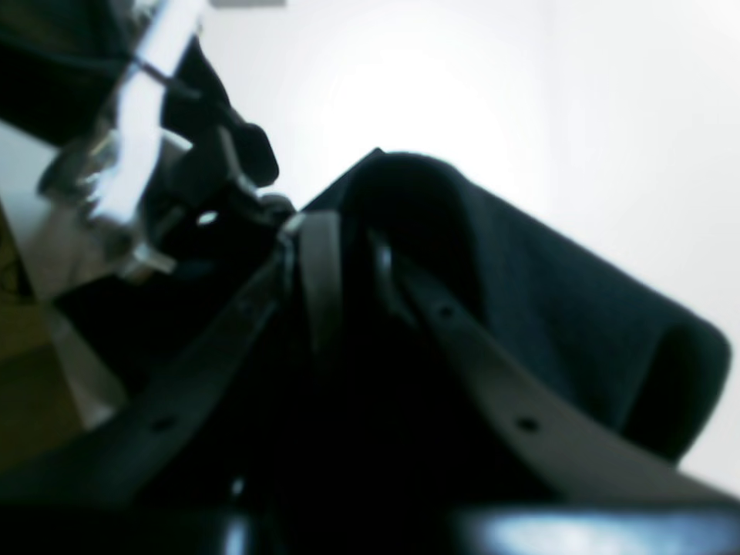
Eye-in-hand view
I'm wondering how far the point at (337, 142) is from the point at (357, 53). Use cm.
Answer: Straight line: 7.0 cm.
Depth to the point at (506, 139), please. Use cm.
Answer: 29.9 cm from the camera.
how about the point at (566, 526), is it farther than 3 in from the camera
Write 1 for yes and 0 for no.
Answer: 0
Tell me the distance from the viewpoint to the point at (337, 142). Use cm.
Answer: It's roughly 27.0 cm from the lens.
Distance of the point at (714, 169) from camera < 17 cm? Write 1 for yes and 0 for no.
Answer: 0
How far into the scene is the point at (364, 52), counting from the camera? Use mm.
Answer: I'd estimate 289 mm.
